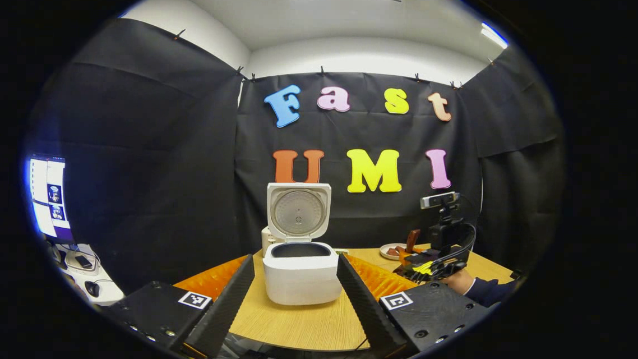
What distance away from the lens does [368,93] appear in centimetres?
110.1

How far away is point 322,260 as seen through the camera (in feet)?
1.275

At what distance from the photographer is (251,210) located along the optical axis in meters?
1.049

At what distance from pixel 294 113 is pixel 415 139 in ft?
2.764

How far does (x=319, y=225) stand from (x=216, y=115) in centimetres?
92.3

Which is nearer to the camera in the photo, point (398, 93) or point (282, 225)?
point (282, 225)

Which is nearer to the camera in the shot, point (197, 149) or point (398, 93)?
point (197, 149)

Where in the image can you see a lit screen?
[47, 196]

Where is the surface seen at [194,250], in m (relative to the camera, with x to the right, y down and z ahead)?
(-0.653, 0.438, 0.714)

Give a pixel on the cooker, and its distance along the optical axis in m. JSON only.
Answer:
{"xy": [301, 270], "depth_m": 0.349}

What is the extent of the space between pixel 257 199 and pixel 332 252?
69.0 cm

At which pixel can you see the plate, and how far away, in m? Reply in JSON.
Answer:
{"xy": [384, 253], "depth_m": 0.752}

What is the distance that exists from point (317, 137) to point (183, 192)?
33.81 inches

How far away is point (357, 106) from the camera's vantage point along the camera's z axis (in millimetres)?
1105

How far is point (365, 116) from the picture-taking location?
1.099 meters

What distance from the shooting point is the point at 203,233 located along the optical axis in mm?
785

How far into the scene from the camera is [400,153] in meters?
1.064

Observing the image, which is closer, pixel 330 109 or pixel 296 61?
pixel 330 109

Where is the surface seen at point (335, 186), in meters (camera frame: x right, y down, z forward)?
(0.100, 0.048, 1.065)

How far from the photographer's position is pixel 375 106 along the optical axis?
1.095 m
